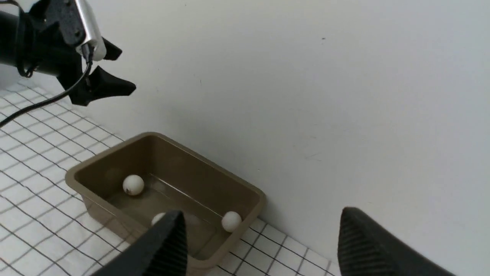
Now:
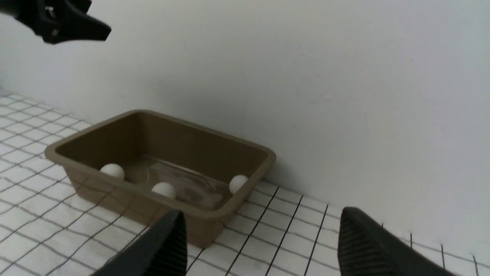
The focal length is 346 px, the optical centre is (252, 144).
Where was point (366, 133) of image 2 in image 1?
[350, 199]
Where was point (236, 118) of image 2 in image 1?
[238, 157]
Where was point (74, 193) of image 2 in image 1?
[85, 211]
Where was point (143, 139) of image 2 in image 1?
[152, 160]
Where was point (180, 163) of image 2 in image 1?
[182, 188]
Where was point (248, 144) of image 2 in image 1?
[245, 185]
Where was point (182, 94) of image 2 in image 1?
[192, 126]
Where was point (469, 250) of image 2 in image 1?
out of view
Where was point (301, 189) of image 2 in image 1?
[286, 228]
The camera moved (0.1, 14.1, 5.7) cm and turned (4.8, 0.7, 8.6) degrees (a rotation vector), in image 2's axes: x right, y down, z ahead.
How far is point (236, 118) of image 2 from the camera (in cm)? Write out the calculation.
In image 1: (238, 157)
Lens distortion: small
Without the rotation = (238, 157) rotated by (-4.8, -0.7, -8.6) degrees = (238, 188)
Shift in y = 188 − 118 = 70 px
Pixels from centre = 188 − 144 = 44 px
Depth = (focal length × move down − pixels from centre × move ahead) / shift = (346 × 14.1 − 44 × 5.7) / 70 = (4878.6 − 250.8) / 70 = 4627.8 / 70 = 66.1 cm
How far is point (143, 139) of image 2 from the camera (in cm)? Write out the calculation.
In image 1: (152, 160)
Lens distortion: small
Without the rotation = (152, 160) rotated by (-4.8, -0.7, -8.6) degrees = (152, 205)
Shift in y = 205 − 139 = 66 px
Pixels from centre = 205 − 144 = 61 px
Depth = (focal length × move down − pixels from centre × move ahead) / shift = (346 × 14.1 − 61 × 5.7) / 66 = (4878.6 − 347.7) / 66 = 4530.9 / 66 = 68.6 cm
